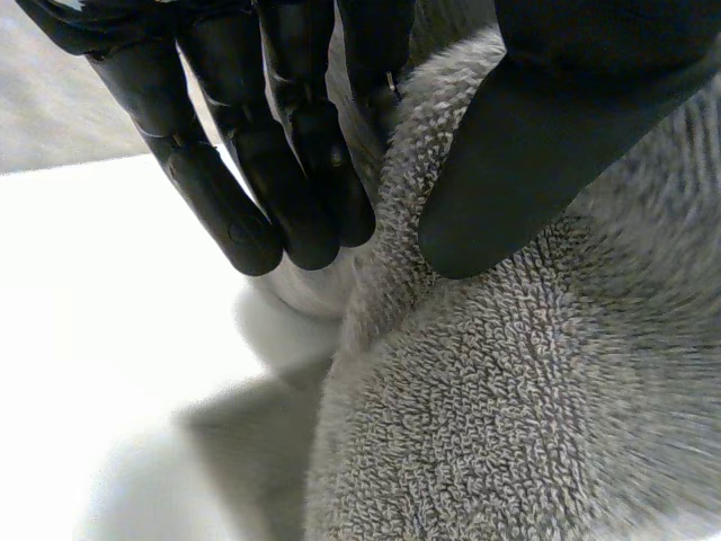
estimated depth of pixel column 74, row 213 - 0.421 metres
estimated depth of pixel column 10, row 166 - 0.541 metres
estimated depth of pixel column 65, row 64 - 0.539 metres
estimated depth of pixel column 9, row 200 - 0.456 metres
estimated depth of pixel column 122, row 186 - 0.496 metres
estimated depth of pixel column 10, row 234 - 0.373 metres
